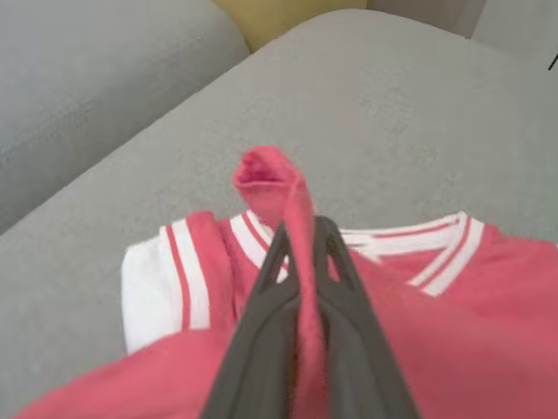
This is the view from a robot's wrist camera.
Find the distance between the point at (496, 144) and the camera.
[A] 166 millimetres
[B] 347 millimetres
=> B
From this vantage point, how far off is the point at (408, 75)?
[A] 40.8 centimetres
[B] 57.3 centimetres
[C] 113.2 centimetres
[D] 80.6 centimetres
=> A
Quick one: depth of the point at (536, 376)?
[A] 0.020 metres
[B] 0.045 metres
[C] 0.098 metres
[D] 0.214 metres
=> D
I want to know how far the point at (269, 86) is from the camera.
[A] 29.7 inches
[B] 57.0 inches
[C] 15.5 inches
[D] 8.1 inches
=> C
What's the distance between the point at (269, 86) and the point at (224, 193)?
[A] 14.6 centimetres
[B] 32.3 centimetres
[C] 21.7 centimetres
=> A
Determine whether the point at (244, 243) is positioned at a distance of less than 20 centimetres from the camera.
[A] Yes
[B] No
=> B
